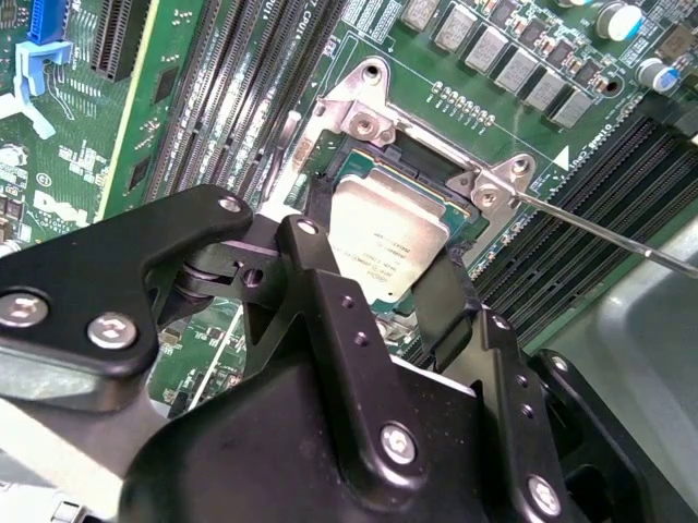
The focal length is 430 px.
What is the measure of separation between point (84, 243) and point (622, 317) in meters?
0.173

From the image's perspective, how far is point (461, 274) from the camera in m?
0.138

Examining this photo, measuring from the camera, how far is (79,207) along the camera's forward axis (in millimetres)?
156

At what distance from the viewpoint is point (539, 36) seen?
116mm

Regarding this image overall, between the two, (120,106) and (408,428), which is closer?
(408,428)

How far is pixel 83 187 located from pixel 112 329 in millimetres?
114

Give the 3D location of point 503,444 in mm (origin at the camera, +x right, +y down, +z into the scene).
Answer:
(28, 33, 76)

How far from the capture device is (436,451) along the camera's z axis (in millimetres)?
73

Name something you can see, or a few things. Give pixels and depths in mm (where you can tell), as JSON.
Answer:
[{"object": "cpu", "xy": [387, 233], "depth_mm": 145}, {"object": "thin locking lever", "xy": [611, 233]}]

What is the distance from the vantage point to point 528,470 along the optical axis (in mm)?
72

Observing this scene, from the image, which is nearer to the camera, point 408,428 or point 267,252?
point 408,428

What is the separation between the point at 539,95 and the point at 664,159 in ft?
0.161

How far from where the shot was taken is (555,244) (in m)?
0.153

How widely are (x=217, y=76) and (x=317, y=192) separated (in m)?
0.045

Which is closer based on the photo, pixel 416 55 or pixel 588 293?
pixel 416 55

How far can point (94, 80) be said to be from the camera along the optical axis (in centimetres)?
13.0

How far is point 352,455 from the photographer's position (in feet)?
0.197

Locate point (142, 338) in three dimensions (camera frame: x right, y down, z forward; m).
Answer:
(-0.030, 0.012, 0.063)
